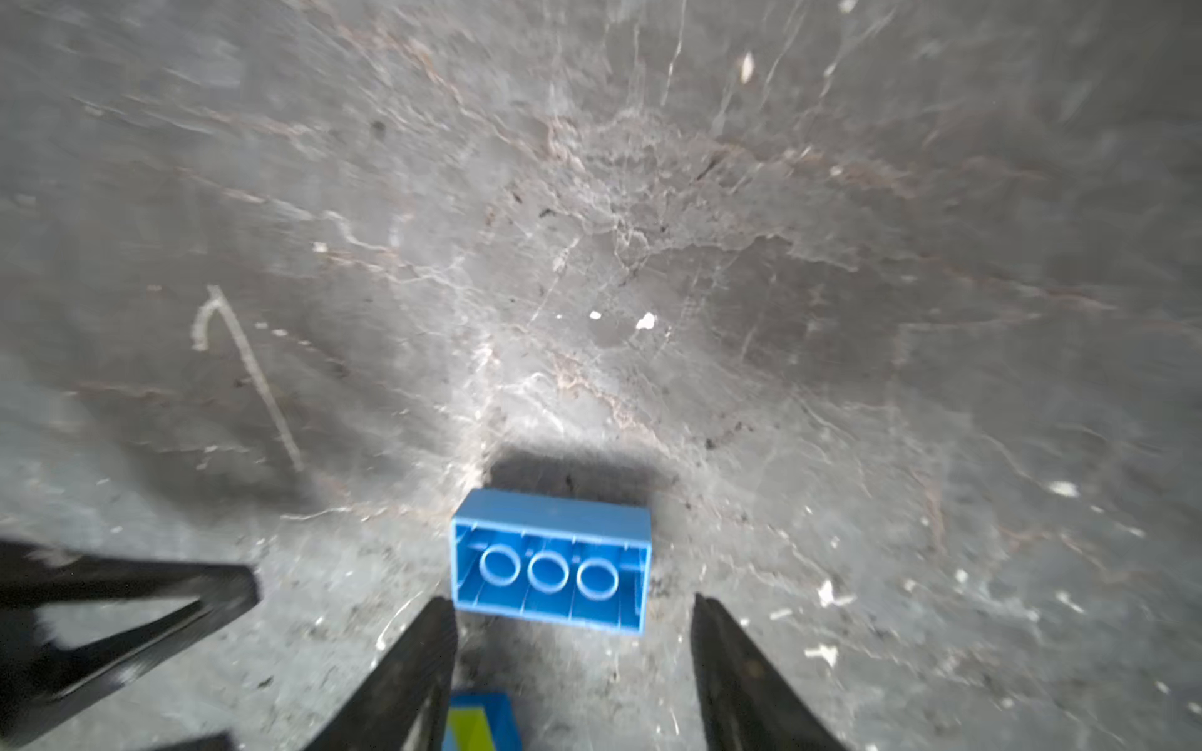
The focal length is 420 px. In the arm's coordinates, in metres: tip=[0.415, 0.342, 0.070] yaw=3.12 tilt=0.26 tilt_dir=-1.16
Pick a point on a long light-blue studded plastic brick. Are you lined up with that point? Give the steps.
Long light-blue studded plastic brick: at (548, 559)
Going straight down, the gripper lands at: (596, 519)
Gap right in the picture ≈ -0.016 m
Gap up in the picture ≈ -0.014 m
Picture right, in the arm's axes = (cos(yaw), sin(yaw)) = (cos(3.12), sin(3.12)) = (-1.000, 0.022)
Picture up, in the arm's axes = (-sin(yaw), cos(yaw)) = (-0.022, -1.000)
Move = gap right × picture right + gap up × picture up = -0.016 × (-1.000, 0.022) + (-0.014) × (-0.022, -1.000) = (0.016, 0.014) m
Target = tip + move = (0.415, 0.342) + (0.016, 0.014) = (0.431, 0.356) m
Distance to move = √(0.016² + 0.014²) = 0.021 m
Lined up (within 0.02 m)? 0.021 ≥ 0.02, so no
